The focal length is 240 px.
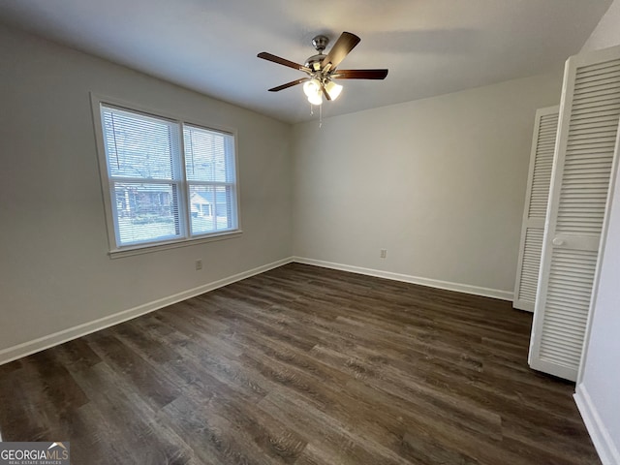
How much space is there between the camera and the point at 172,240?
289 centimetres

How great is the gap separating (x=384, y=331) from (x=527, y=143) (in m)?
2.60

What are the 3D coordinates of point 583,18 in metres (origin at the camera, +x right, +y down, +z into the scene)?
(1.94, -1.51, 1.70)

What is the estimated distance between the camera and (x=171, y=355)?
198cm

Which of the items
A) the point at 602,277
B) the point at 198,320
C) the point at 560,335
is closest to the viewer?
the point at 602,277

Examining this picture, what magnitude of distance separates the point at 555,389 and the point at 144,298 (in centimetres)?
365

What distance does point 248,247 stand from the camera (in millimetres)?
3893

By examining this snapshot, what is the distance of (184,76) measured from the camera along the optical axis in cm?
257

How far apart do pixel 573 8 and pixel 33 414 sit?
4259mm

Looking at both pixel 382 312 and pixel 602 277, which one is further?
pixel 382 312

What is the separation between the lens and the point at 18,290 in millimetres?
1925

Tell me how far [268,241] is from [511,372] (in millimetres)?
3454

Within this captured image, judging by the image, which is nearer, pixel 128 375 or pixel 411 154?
pixel 128 375

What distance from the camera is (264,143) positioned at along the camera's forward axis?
399 cm

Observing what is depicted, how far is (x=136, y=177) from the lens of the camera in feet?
8.31

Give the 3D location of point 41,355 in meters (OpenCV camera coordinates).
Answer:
(-2.21, 1.01, 1.98)

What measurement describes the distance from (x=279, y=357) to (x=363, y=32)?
2.65 meters

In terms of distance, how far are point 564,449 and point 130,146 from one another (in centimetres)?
393

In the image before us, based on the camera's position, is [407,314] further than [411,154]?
No

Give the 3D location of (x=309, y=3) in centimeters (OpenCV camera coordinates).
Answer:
(0, -151, 158)

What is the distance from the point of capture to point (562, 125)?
1513 mm

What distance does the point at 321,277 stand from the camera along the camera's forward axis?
3.82m

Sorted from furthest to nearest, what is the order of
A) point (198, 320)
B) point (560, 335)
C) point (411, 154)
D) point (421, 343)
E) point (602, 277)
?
point (411, 154) → point (198, 320) → point (421, 343) → point (560, 335) → point (602, 277)
